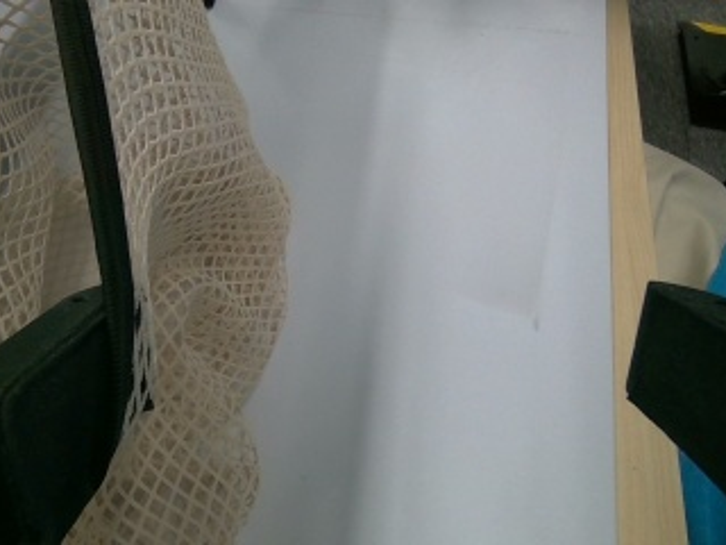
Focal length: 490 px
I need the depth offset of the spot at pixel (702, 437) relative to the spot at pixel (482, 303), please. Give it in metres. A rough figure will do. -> -0.16m
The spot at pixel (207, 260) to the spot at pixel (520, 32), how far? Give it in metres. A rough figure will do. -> 0.25m
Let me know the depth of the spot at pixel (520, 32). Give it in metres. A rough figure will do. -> 0.32m
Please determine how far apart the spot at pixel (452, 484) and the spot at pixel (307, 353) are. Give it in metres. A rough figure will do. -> 0.09m
